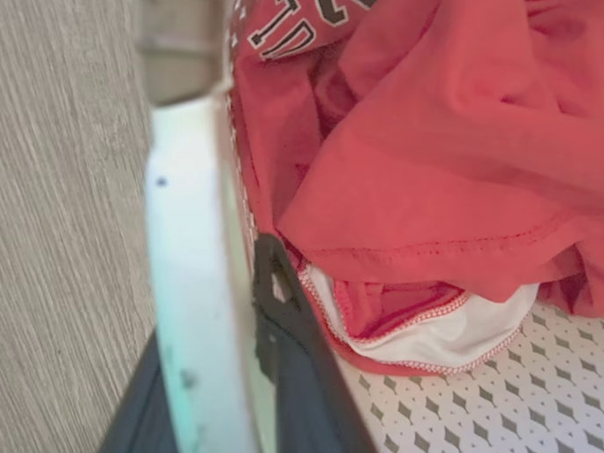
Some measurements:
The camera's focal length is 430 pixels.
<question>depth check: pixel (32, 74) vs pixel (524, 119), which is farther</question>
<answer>pixel (32, 74)</answer>
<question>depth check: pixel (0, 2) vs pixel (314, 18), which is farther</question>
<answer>pixel (0, 2)</answer>
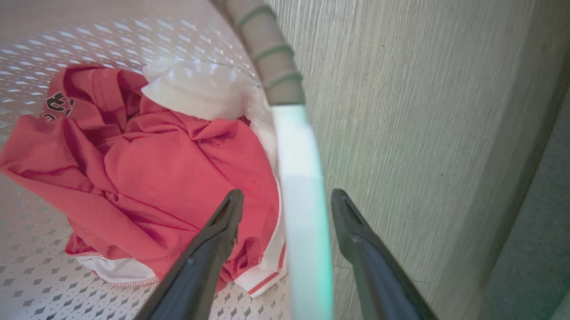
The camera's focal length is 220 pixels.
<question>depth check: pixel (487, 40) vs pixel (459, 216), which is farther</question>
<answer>pixel (459, 216)</answer>
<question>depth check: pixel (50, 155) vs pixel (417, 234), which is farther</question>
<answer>pixel (417, 234)</answer>
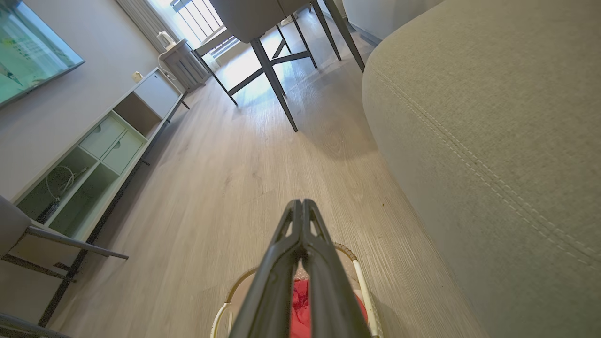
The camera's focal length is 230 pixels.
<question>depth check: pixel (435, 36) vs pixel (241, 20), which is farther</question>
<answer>pixel (241, 20)</answer>
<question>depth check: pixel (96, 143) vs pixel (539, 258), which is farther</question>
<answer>pixel (96, 143)</answer>
